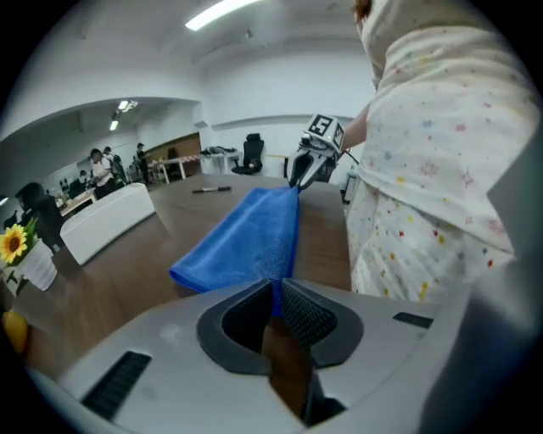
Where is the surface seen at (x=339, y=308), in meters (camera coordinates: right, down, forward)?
(0.036, 0.050, 0.058)

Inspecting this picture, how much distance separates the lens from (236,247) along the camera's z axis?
6.49 inches

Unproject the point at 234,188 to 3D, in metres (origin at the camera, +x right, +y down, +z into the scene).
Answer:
(-0.142, -0.103, 0.440)

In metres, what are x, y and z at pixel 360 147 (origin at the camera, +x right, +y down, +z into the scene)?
(1.464, -1.204, 1.796)

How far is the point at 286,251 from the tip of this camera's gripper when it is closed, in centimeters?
5.4

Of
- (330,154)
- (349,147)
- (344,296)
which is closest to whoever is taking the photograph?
(344,296)

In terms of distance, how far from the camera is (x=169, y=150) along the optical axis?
328.9cm

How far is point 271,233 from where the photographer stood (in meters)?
0.19

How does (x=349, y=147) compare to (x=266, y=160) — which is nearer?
(x=349, y=147)

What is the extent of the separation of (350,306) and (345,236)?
0.18 meters

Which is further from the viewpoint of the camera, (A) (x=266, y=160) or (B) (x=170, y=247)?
(A) (x=266, y=160)

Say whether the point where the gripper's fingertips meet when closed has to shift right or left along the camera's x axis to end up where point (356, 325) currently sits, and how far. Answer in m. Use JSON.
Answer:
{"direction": "right", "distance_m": 0.029}

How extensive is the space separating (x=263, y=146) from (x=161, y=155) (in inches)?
164.22

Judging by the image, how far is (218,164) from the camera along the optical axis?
2.76m

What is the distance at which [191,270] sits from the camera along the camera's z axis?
0.446 ft

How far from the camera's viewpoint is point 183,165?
3.40m

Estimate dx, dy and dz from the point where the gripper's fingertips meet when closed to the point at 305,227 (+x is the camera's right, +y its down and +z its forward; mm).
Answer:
(51, -34, 128)

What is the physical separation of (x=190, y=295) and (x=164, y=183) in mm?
4809

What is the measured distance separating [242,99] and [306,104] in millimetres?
1316

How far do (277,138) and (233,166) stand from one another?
1.11 metres

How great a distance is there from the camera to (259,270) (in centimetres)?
14.1

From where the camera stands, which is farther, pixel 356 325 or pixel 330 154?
pixel 330 154

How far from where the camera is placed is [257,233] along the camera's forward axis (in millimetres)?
194

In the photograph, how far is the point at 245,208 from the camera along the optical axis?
0.879ft

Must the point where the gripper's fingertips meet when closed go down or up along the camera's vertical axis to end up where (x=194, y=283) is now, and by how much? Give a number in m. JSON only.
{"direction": "down", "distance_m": 0.025}

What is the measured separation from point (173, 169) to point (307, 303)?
200.52 inches

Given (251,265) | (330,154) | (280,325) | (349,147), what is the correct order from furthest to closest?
1. (349,147)
2. (330,154)
3. (251,265)
4. (280,325)
